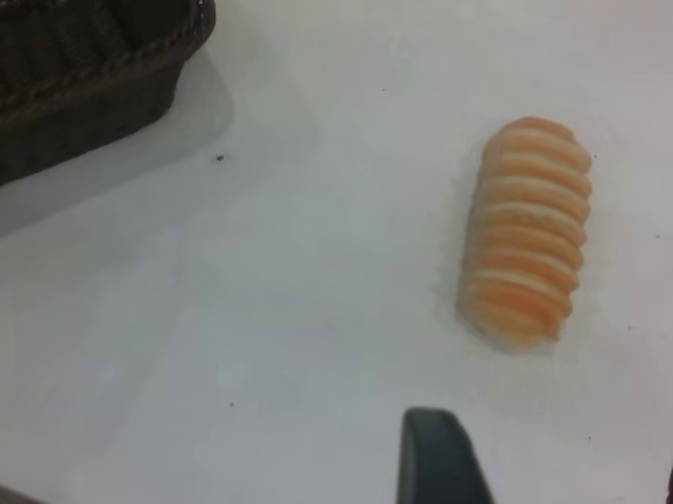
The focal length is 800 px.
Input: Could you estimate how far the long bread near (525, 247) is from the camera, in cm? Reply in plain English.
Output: In camera coordinates, the long bread near (525, 247) has a depth of 43.6 centimeters.
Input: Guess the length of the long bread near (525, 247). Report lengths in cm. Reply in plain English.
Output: End to end, the long bread near (525, 247) spans about 14.1 centimeters.
